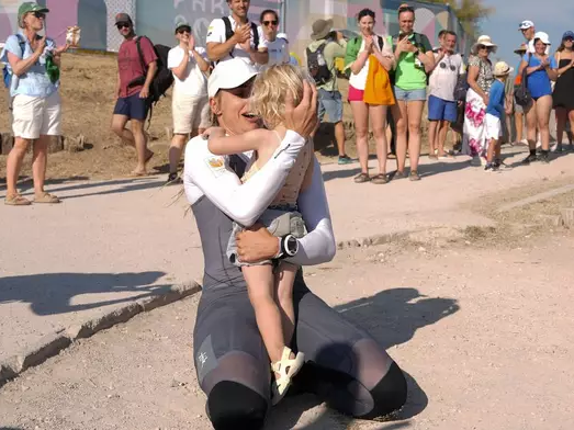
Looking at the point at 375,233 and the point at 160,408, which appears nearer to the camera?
the point at 160,408

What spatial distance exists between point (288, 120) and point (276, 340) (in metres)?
0.88

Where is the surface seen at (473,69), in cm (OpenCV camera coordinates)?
(248, -193, 1304)

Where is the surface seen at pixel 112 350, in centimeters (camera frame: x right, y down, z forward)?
(-83, 64, 460)

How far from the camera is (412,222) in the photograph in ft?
26.0

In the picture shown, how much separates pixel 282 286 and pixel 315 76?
906 cm

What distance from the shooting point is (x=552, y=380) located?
432 centimetres

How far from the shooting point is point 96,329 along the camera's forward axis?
484 cm

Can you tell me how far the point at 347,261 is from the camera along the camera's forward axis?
666cm

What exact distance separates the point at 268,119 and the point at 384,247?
10.8ft

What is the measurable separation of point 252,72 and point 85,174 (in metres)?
7.78

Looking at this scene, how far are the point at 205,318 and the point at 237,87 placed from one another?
102 cm

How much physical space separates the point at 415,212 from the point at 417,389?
4.52m

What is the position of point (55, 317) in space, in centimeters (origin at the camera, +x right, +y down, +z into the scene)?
(-119, 53, 498)

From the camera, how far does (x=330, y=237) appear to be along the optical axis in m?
4.18

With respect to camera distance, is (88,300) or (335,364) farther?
(88,300)

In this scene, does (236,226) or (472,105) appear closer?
(236,226)

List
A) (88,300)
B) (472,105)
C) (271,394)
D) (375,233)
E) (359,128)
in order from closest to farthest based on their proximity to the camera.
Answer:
(271,394)
(88,300)
(375,233)
(359,128)
(472,105)

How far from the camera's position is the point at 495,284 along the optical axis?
6.10m

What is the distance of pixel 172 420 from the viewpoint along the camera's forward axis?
3.79m

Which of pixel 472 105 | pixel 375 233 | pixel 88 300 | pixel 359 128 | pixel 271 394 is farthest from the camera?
pixel 472 105

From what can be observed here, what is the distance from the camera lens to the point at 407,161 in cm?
1345

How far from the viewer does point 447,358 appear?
4600 millimetres
